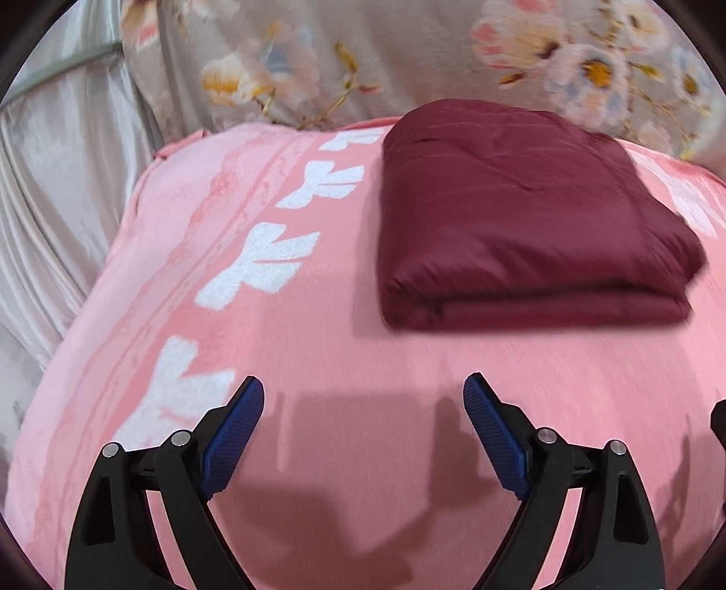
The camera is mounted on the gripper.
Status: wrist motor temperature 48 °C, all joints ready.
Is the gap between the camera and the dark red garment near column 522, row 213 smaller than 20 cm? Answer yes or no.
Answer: Yes.
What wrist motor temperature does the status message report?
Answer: 48 °C
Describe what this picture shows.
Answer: A folded dark red padded item rests on a pink cloth with white bow shapes, with floral fabric behind it and black gripper fingers in the foreground.
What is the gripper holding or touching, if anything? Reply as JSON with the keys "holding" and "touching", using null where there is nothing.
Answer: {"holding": null, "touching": null}
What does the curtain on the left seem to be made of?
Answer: Shiny, thin fabric
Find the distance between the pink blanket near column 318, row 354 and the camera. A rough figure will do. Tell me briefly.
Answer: Depth: 15 cm.
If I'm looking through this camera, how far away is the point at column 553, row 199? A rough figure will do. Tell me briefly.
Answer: The depth is 11 cm.
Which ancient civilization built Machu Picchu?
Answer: Machu Picchu was built by the Inca.
